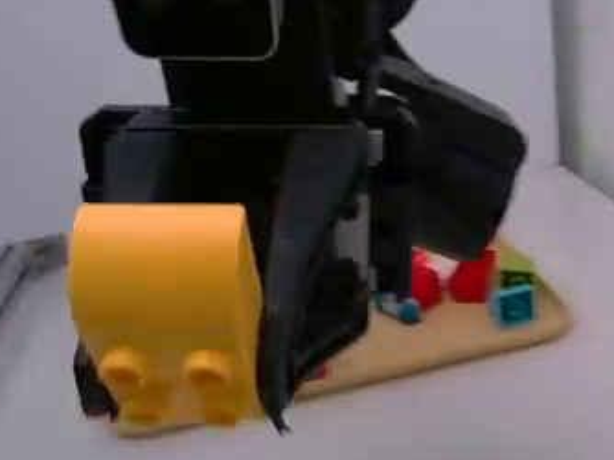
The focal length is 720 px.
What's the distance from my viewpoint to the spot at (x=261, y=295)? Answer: approx. 6.2 inches
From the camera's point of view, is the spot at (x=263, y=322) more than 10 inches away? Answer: no
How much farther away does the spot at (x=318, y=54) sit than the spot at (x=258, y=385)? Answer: approx. 2.4 inches
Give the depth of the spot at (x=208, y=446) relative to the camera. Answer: approx. 20.5 inches
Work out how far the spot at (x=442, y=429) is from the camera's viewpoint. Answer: approx. 19.1 inches
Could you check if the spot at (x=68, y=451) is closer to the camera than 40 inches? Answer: yes
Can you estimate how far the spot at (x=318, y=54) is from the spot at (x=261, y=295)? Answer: approx. 3.3 inches
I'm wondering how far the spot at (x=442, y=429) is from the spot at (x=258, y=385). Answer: approx. 14.4 inches
